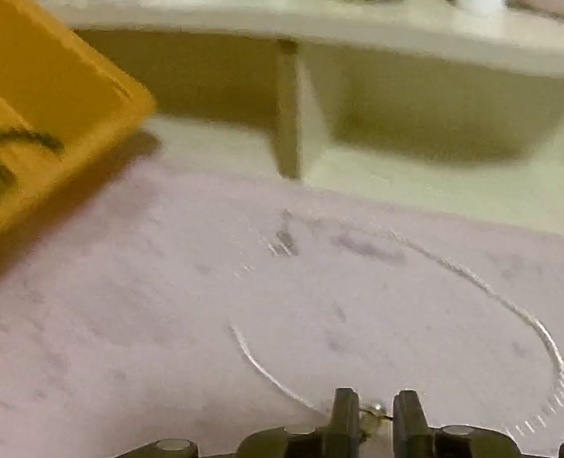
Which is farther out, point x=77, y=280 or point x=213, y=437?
Point x=77, y=280.

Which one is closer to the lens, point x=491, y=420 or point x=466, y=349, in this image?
Point x=491, y=420.

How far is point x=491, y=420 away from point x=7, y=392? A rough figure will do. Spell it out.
Nineteen centimetres.

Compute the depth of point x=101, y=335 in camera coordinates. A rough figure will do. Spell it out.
Twenty-three centimetres.

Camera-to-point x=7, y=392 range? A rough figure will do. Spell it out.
Twenty-one centimetres.

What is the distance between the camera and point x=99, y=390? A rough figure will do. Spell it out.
Twenty-one centimetres.

